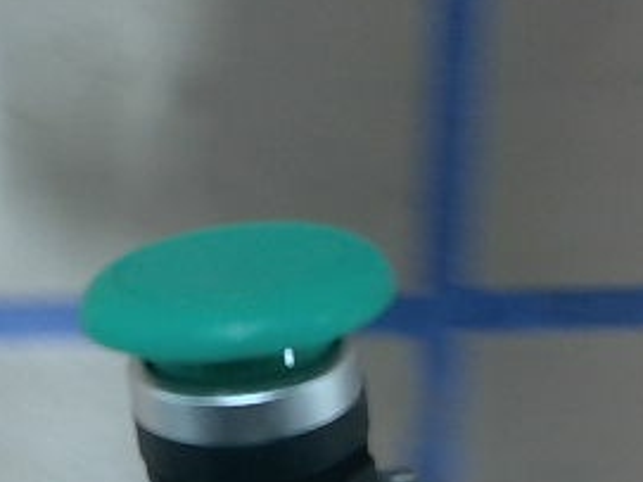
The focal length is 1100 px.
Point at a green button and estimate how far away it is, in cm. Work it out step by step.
Location: (245, 305)
Endpoints: (85, 327), (393, 283)
Span in the image = √((393 - 85)² + (327 - 283)²) = 311 px
Physical span ≈ 3.9 cm
Depth = focal length × physical span / span in the image = 1100 × 3.9 / 311 = 13.8 cm
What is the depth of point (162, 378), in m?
0.139
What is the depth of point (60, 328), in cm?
23.0
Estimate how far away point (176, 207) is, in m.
0.224
